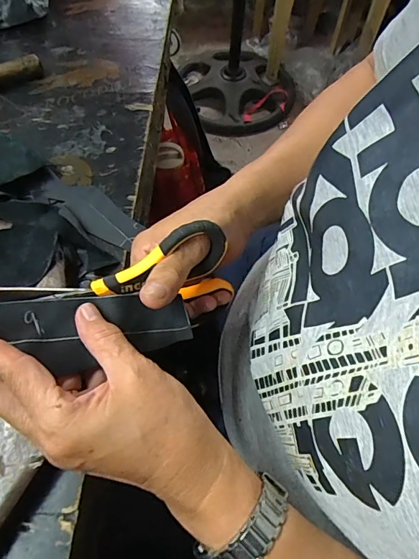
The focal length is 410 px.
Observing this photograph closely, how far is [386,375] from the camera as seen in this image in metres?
0.178

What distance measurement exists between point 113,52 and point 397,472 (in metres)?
0.535

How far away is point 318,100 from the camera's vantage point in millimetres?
366

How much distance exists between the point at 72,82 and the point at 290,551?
49.1 centimetres

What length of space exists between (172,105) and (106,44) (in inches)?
10.09

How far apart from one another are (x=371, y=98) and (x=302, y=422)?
0.180 metres

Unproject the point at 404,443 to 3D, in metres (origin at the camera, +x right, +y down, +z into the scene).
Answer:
(0.076, 0.064, 0.166)

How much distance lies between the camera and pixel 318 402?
21.5cm

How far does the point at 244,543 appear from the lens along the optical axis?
0.687 ft

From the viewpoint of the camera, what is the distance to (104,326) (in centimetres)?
24.2

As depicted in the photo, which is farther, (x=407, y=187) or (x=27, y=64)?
(x=27, y=64)

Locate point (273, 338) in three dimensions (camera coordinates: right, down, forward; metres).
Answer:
(0.042, 0.039, 0.272)

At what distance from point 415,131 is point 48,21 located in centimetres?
52.8

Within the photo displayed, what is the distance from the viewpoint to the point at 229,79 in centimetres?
149.7

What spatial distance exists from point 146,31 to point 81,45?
3.44 inches

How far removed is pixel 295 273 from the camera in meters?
0.271

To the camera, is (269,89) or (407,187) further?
(269,89)

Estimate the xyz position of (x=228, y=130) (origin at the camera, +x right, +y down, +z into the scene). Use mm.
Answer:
(66, -550, 1484)

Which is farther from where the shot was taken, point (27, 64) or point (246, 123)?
point (246, 123)

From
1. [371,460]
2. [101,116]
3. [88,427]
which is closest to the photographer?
[371,460]

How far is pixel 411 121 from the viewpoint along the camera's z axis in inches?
7.74

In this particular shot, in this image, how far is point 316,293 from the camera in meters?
0.247

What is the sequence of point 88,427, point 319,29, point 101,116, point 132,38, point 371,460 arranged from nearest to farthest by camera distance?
1. point 371,460
2. point 88,427
3. point 101,116
4. point 132,38
5. point 319,29
